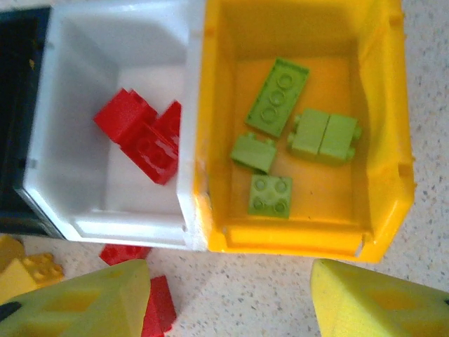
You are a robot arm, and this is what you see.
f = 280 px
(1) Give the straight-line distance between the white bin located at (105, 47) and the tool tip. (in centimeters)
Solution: The white bin located at (105, 47) is 23.2 cm away.
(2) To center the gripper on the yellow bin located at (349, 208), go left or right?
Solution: Right.
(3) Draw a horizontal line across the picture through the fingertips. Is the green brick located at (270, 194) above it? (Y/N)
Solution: Y.
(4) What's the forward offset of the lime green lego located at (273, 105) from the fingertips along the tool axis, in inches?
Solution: The lime green lego located at (273, 105): 6.5 in.
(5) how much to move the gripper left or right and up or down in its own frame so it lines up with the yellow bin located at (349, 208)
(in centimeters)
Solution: To center the yellow bin located at (349, 208) on the tool axis, the gripper moves 9.7 cm right and 5.1 cm down.
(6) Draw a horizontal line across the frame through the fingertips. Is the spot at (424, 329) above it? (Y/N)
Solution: N.
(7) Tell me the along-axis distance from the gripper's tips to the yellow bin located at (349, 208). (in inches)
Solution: 4.5 in along the approach axis.
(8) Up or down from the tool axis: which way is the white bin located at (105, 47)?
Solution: In gripper coordinates, the vertical direction toward the white bin located at (105, 47) is up.
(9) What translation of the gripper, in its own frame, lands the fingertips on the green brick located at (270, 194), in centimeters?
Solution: Using the gripper's own axes, the move from the fingertips to the green brick located at (270, 194) is 3.2 cm right, 3.7 cm down and 11.3 cm forward.
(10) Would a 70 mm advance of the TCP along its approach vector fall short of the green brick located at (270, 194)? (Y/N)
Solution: Y
